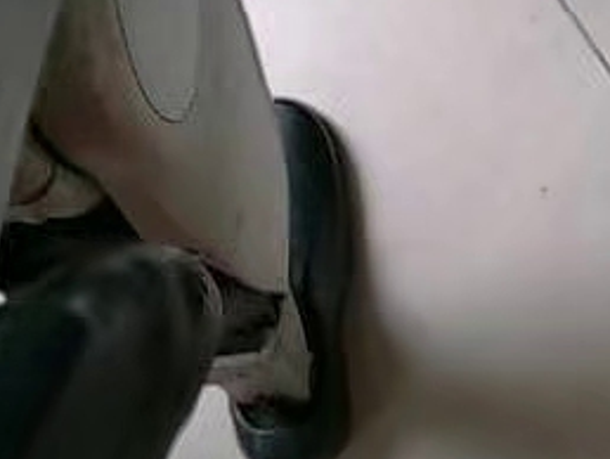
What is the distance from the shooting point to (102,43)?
0.17 m

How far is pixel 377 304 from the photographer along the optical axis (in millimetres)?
545

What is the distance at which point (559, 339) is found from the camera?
1.742 ft

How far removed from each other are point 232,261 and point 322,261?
9.36 inches

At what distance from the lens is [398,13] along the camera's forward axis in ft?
1.76

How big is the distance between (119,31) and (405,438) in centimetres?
40.8

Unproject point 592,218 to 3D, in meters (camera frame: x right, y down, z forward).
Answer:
(0.165, -0.006, 0.525)

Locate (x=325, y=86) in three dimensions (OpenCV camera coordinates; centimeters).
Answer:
(1.2, -8.3, 54.6)

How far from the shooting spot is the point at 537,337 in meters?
0.53

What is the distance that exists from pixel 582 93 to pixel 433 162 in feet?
0.31

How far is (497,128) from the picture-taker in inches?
20.90

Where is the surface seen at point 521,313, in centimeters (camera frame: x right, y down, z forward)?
(12.5, 4.8, 53.4)

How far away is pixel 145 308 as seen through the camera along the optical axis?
0.09 metres

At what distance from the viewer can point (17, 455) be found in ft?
0.22

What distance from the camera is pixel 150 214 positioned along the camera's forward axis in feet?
0.72
